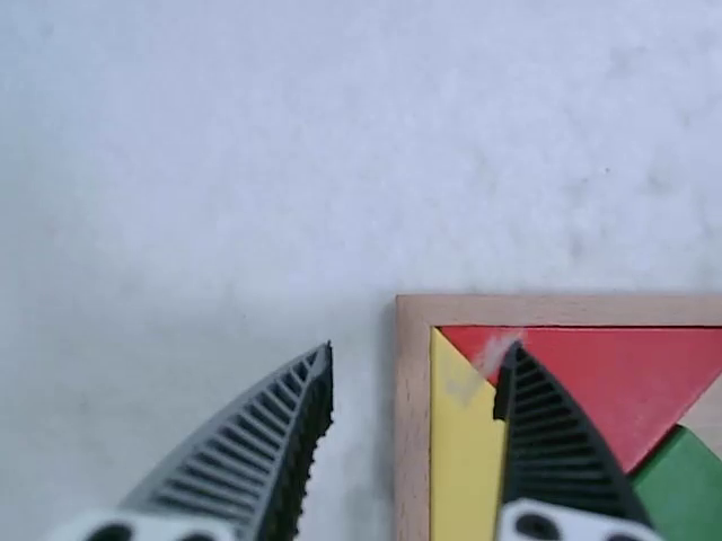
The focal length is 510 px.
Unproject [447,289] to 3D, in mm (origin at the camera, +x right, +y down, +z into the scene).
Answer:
(27, 6, 160)

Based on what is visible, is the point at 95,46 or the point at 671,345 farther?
the point at 95,46

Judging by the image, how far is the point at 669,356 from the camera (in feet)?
0.488

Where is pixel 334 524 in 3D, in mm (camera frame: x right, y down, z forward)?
(-8, 76, 152)

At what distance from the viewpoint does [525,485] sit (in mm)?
86

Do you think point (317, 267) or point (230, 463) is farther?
point (317, 267)

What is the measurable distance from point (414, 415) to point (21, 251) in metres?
0.133

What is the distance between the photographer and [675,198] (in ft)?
0.535

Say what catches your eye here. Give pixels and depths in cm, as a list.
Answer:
- tray [413, 451]: 14.7 cm
- table [226, 135]: 16.6 cm

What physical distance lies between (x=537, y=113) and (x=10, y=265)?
176 mm

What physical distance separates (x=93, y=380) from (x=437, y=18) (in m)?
0.160

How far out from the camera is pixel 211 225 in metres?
0.163

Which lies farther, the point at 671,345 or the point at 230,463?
the point at 671,345

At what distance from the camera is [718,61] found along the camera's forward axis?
16.8 centimetres

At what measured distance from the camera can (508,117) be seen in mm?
166

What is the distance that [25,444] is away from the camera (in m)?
0.155

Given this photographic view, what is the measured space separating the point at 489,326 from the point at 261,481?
0.086 metres

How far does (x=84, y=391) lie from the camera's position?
157mm
